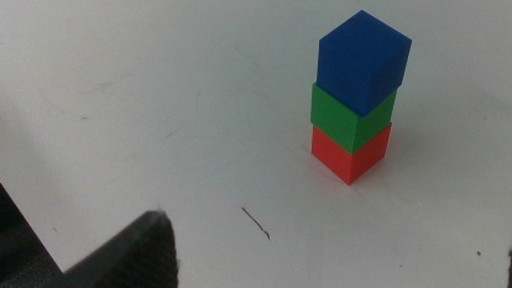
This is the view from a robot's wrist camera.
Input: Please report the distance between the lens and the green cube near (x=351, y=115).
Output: about 438 mm
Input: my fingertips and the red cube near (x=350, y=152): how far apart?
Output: about 356 mm
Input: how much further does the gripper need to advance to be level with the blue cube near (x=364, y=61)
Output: about 285 mm
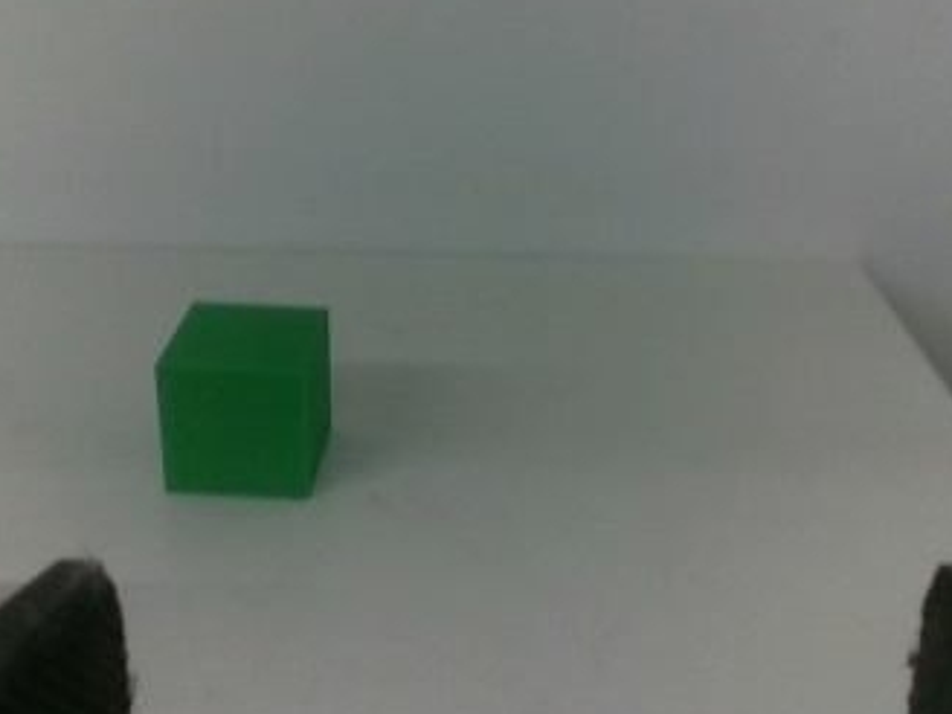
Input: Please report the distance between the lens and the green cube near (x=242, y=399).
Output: about 456 mm
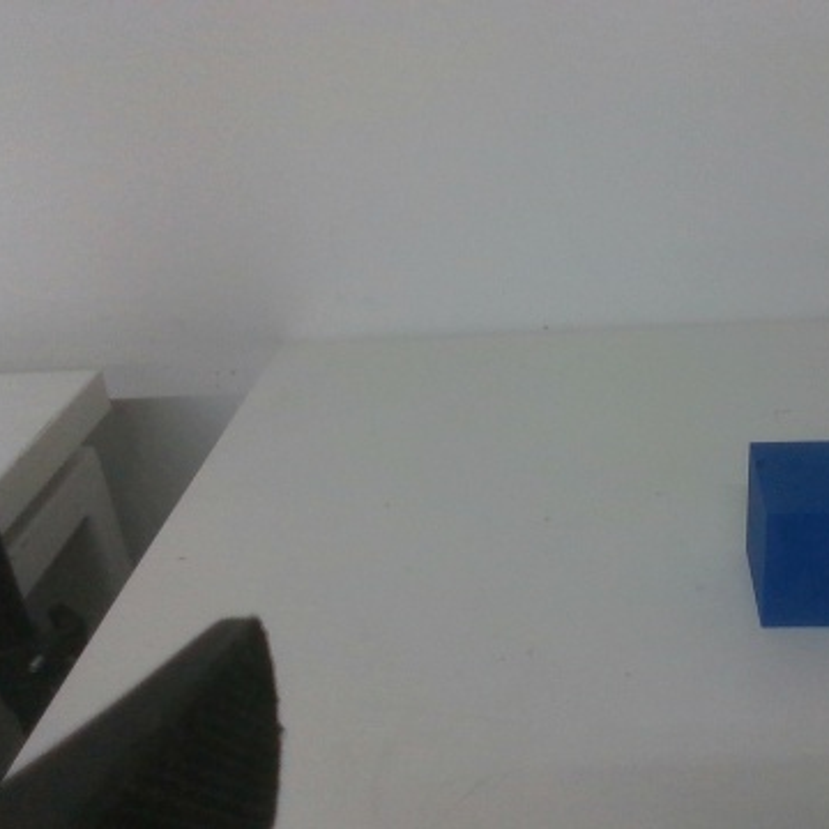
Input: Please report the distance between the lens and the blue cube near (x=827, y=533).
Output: about 366 mm
